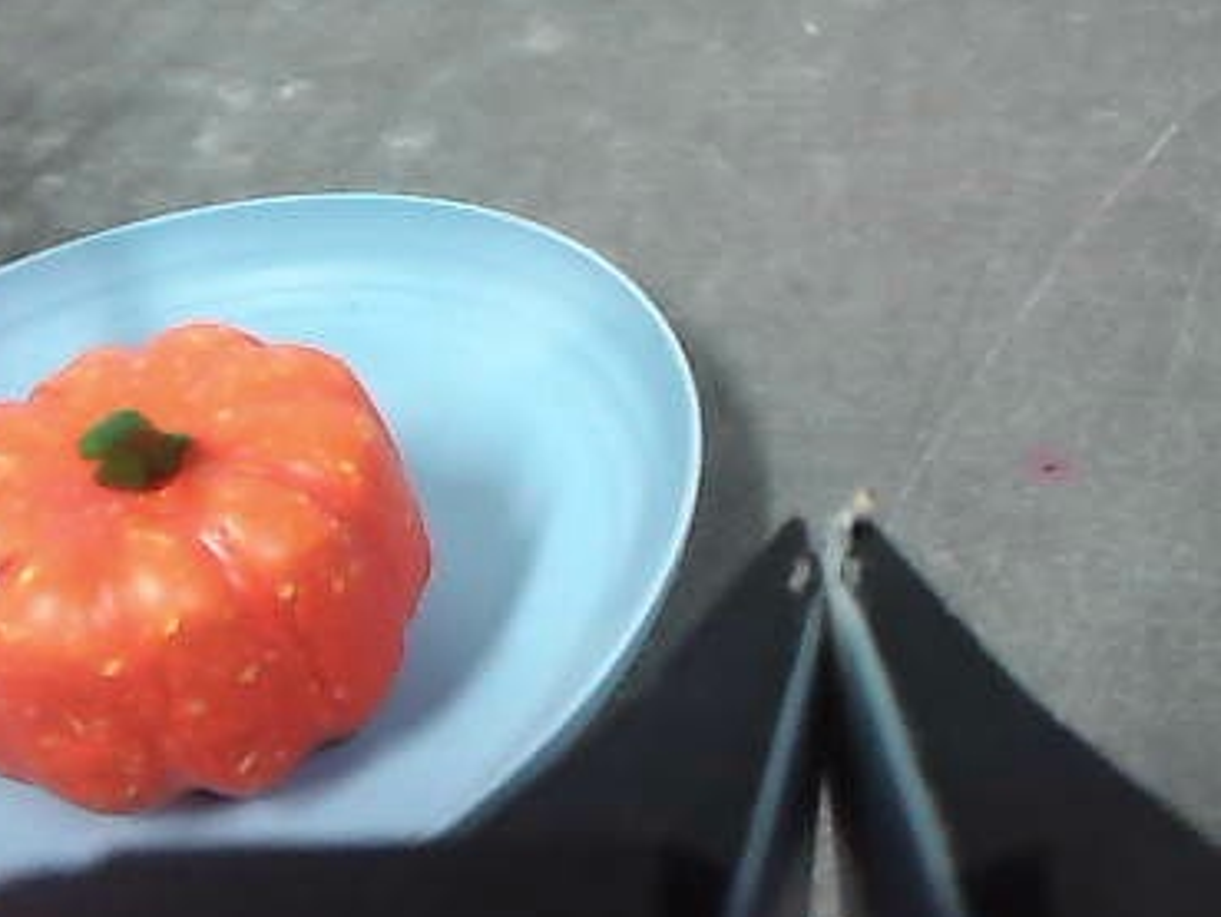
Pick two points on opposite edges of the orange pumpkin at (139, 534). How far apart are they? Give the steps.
True span ≈ 7.7 cm
Opposite edges: (60, 375), (265, 786)
Span in the image = √((265 − 60)² + (786 − 375)²) = 459 px
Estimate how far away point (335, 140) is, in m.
0.424
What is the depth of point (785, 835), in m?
0.100
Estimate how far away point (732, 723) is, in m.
0.091
